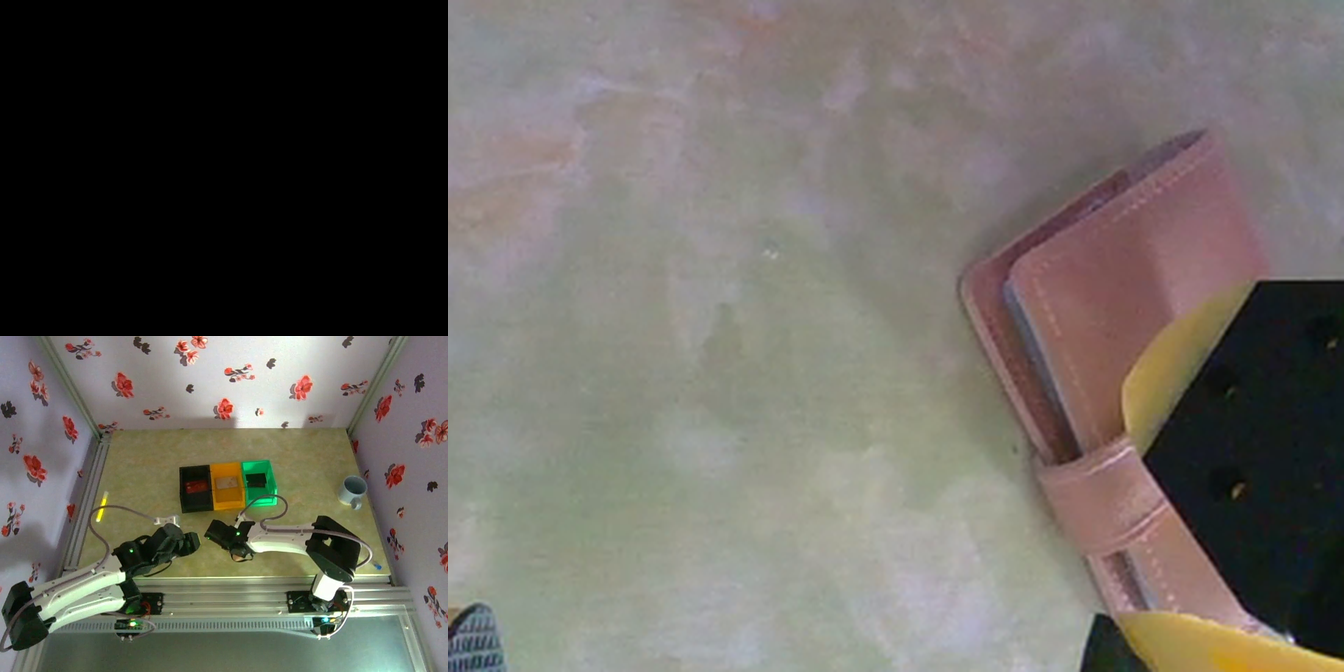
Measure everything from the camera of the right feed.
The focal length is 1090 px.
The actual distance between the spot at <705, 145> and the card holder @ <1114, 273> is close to 9.8 centimetres.
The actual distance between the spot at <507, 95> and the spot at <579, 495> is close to 7.0 centimetres.
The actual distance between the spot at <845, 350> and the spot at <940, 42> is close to 7.2 centimetres.
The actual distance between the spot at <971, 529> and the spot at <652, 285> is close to 8.7 centimetres.
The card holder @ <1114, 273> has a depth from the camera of 24.7 centimetres.
